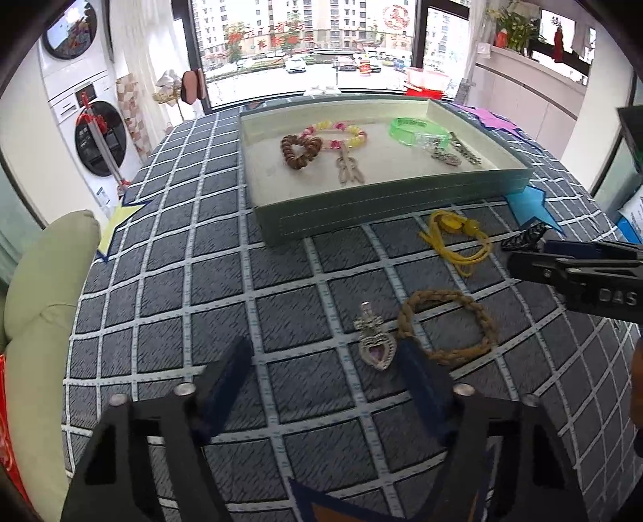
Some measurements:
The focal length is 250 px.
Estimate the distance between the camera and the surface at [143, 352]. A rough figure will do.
About 5 in
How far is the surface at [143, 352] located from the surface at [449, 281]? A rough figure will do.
About 8 in
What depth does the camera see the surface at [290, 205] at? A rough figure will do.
About 6 in
